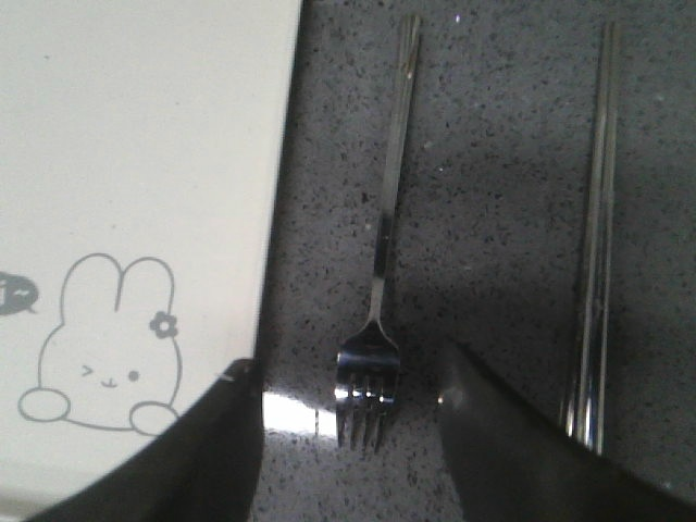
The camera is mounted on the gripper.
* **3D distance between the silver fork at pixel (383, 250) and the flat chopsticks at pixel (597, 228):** 3.5 inches
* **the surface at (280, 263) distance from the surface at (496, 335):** 3.7 inches
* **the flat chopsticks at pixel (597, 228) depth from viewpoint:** 8.8 inches
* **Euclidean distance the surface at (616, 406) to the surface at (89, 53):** 10.5 inches
